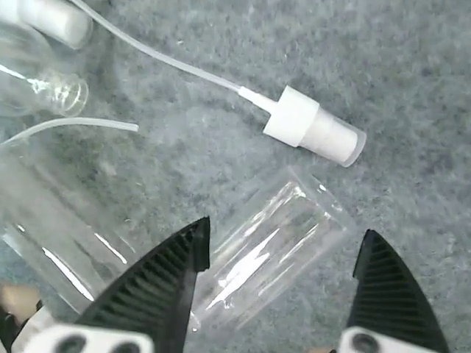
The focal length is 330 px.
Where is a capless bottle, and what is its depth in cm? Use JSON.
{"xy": [279, 245], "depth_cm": 17.6}
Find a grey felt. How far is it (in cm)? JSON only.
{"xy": [412, 66], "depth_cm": 14.6}
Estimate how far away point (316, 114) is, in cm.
14.1
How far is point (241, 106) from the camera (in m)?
0.160
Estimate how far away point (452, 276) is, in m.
0.166
